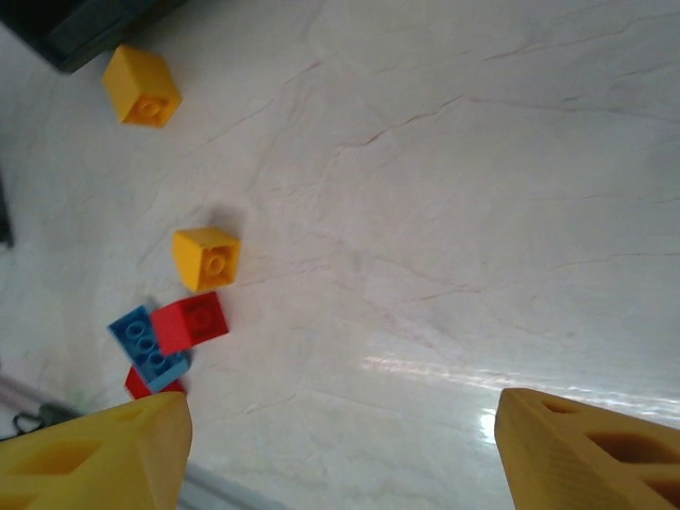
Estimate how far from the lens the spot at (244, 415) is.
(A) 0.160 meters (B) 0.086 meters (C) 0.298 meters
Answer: C
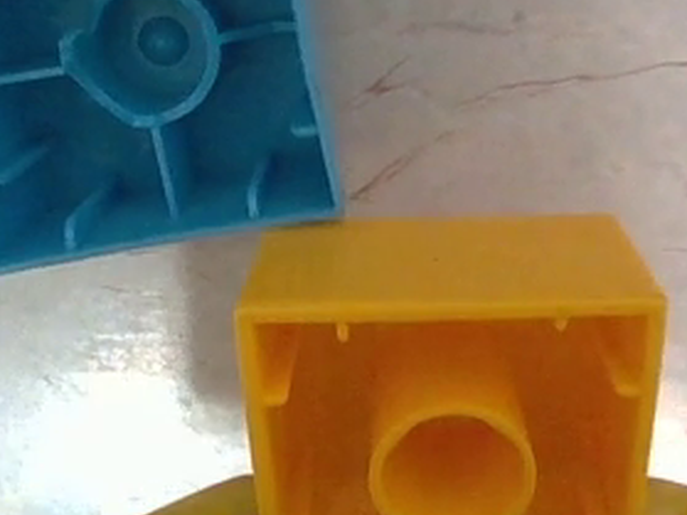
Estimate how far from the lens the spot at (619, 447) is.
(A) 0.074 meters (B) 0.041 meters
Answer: A
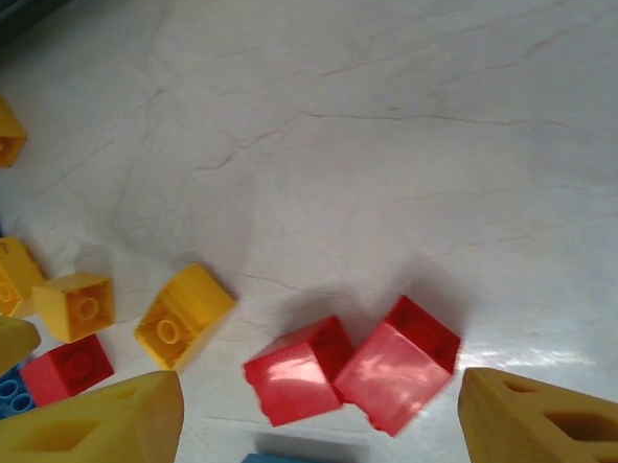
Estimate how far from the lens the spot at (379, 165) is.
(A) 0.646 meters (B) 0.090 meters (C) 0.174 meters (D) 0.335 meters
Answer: C
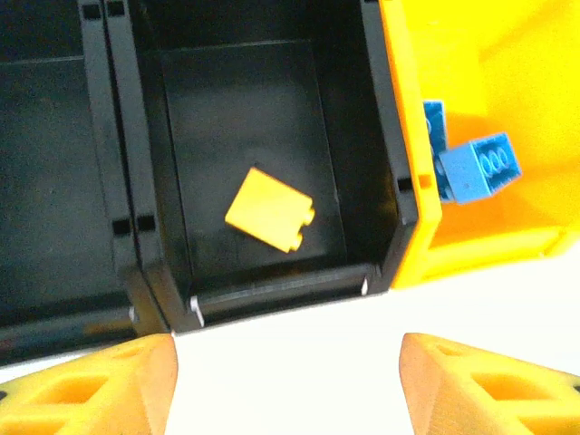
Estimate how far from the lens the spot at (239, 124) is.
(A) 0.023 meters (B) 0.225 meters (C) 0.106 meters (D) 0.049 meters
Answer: B
